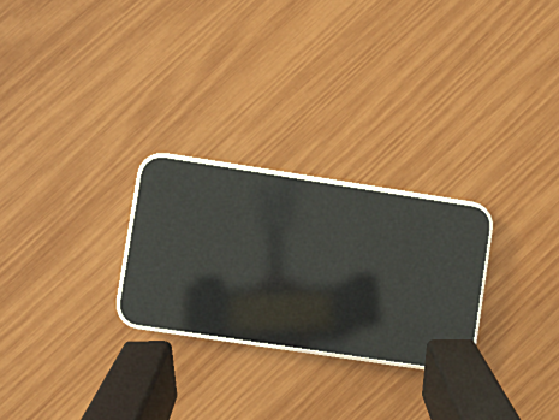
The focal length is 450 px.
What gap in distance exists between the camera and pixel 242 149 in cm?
19.5

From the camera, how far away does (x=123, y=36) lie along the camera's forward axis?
0.194 metres

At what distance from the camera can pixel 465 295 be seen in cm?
18.7

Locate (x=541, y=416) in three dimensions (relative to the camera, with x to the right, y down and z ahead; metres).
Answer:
(0.116, 0.091, 0.196)

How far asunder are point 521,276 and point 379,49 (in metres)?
0.118

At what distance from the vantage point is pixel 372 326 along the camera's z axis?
0.615ft

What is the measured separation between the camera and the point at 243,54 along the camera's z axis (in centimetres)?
19.4

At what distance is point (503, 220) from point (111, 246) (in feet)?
0.561

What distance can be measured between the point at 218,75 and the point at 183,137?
0.102ft

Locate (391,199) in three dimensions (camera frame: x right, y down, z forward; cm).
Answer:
(4.7, -0.5, 18.7)

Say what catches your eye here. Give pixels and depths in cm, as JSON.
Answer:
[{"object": "phone", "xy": [301, 261], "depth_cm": 18.7}]

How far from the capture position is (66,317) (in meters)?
0.195

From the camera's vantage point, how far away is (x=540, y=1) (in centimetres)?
19.5

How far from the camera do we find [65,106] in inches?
7.64

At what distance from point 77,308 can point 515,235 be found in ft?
0.631
